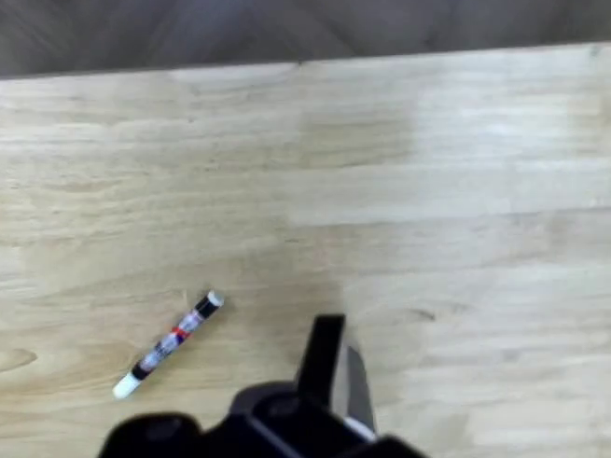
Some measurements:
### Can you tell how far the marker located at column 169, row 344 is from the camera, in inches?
25.0 in

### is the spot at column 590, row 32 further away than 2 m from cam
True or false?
false

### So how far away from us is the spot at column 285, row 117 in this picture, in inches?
22.2 in

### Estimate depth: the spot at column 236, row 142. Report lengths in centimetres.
57.5 cm

